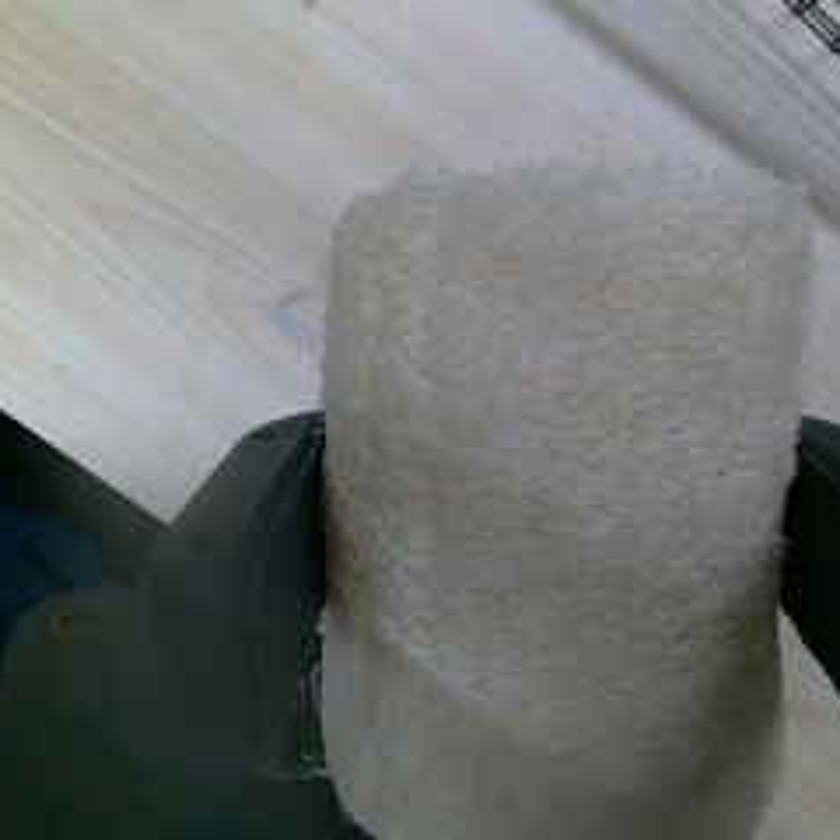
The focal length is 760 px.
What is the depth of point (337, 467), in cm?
8.5
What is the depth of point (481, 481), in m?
0.075
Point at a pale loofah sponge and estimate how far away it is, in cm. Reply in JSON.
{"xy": [561, 488], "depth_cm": 7.4}
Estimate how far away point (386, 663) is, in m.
0.084
